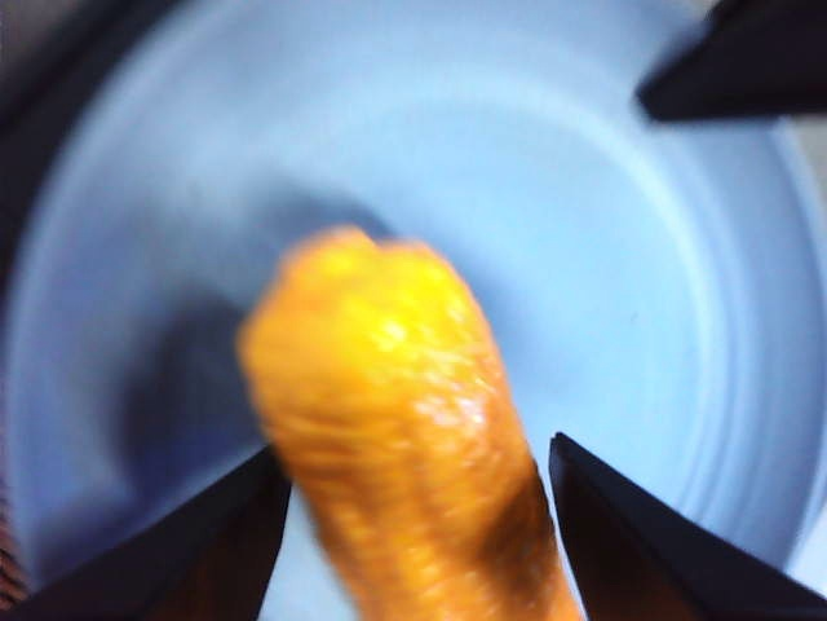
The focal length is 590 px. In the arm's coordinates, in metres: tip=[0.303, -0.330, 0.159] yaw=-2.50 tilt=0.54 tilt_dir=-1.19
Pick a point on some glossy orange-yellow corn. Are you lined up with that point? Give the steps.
Glossy orange-yellow corn: pixel (387, 414)
Where the gripper would land: (427, 452)
Error right in the picture: about -0.011 m
Error up in the picture: about 0.008 m
Picture right, in the arm's axes = (cos(yaw), sin(yaw)) = (cos(-2.50), sin(-2.50)) = (-0.801, -0.598)
Picture up, in the arm's axes = (-sin(yaw), cos(yaw)) = (0.598, -0.801)
Move = error right * picture right + error up * picture up = -0.011 * (-0.801, -0.598) + 0.008 * (0.598, -0.801) = (0.014, 0.000) m
Target = tip + move = (0.303, -0.330) + (0.014, 0.000) = (0.317, -0.330) m
Length of the move = sqrt(0.014^2 + 0.000^2) = 0.014 m
Lined up (within 0.02 m)? 0.014 < 0.02, so yes
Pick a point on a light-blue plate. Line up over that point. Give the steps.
Light-blue plate: pixel (646, 285)
Where the gripper would land: (427, 452)
Error right in the picture: about 0.084 m
Error up in the picture: about 0.050 m
Picture right, in the arm's axes = (cos(yaw), sin(yaw)) = (cos(-2.50), sin(-2.50)) = (-0.801, -0.598)
Picture up, in the arm's axes = (-sin(yaw), cos(yaw)) = (0.598, -0.801)
Move = error right * picture right + error up * picture up = 0.084 * (-0.801, -0.598) + 0.050 * (0.598, -0.801) = (-0.037, -0.090) m
Target = tip + move = (0.303, -0.330) + (-0.037, -0.090) = (0.266, -0.420) m
Length of the move = sqrt((-0.037)^2 + (-0.090)^2) = 0.097 m
Lined up before moving (within 0.02 m)? 0.097 >= 0.02, so no
